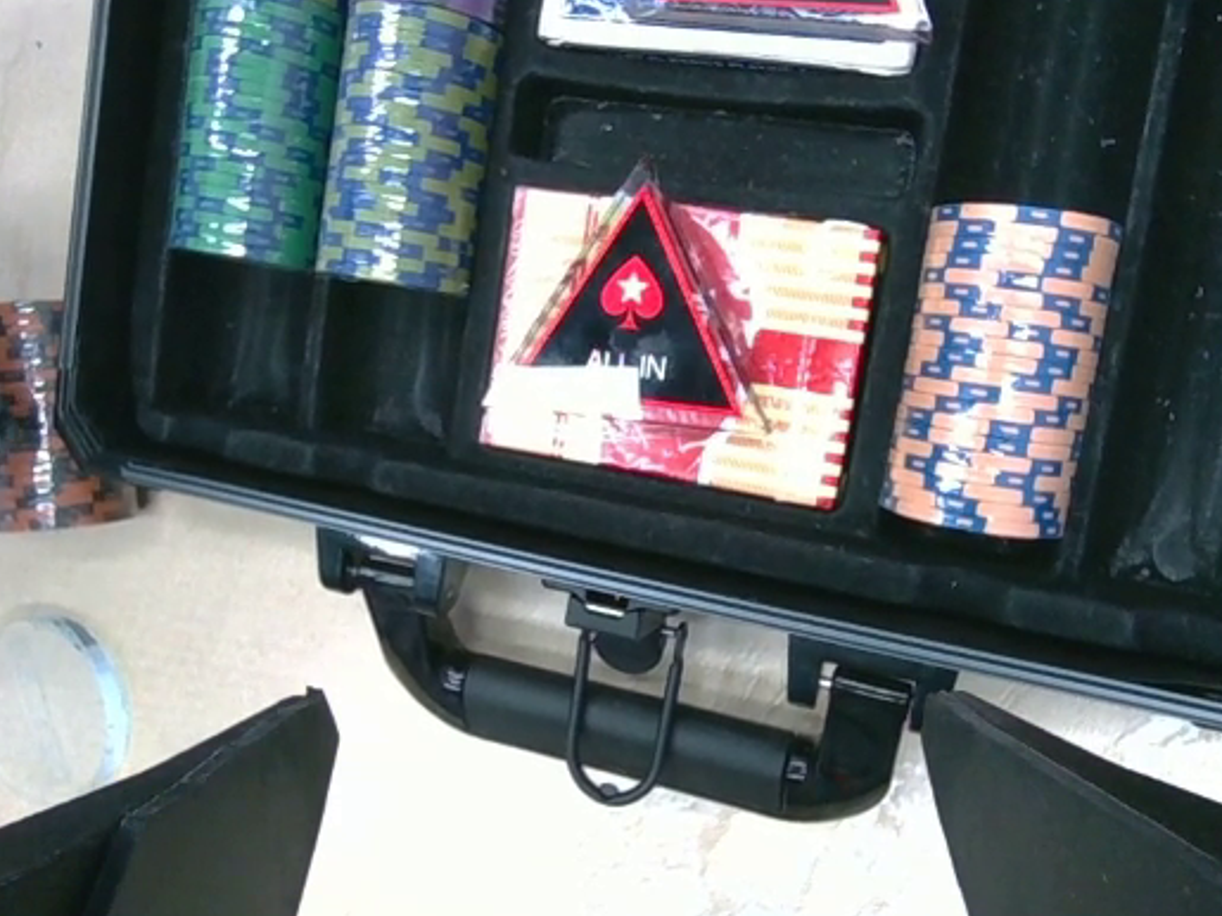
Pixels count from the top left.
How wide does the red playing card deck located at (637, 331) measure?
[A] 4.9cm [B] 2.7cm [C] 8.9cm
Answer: C
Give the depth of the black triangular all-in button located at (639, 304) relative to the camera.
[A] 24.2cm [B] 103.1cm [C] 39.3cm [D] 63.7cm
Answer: A
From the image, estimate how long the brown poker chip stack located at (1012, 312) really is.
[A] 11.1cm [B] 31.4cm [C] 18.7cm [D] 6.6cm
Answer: D
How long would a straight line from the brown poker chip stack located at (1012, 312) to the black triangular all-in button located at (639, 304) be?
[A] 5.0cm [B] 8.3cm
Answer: B
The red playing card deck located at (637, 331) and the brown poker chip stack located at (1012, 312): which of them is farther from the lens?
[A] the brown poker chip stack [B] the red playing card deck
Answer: B
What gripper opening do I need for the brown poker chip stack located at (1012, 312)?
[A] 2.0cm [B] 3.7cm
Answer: B
